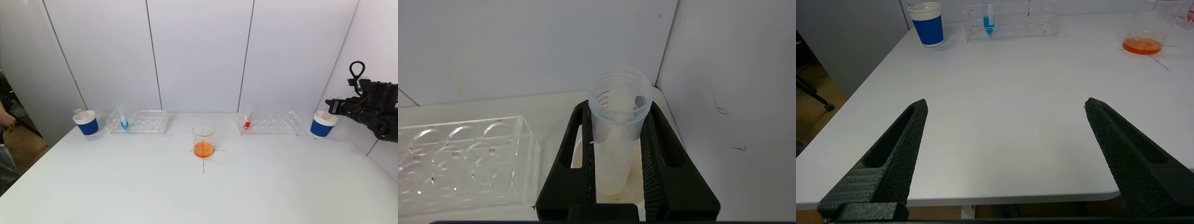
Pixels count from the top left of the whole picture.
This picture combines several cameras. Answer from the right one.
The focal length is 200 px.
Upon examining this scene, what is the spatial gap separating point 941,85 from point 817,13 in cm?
68.9

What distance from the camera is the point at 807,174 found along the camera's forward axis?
25.1 centimetres

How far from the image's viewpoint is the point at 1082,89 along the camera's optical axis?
0.339 m

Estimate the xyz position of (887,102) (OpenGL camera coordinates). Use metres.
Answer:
(-0.186, 0.014, -0.353)

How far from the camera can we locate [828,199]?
0.204ft

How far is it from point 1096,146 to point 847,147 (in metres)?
0.337

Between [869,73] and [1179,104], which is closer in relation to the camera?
[1179,104]

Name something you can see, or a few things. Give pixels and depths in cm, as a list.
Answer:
- blue tube [989,21]: 51.5 cm

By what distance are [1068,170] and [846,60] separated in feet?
3.211

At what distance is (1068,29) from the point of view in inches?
21.32

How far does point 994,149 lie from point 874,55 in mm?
798

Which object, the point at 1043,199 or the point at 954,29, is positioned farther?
the point at 954,29

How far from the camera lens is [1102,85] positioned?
0.342 meters

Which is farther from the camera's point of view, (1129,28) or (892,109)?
(1129,28)

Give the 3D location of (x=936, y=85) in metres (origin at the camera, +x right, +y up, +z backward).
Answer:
(-0.107, 0.047, -0.381)

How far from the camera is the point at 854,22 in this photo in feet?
2.390

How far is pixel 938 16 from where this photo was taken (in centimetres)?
48.0

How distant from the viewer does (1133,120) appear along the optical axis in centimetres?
27.9
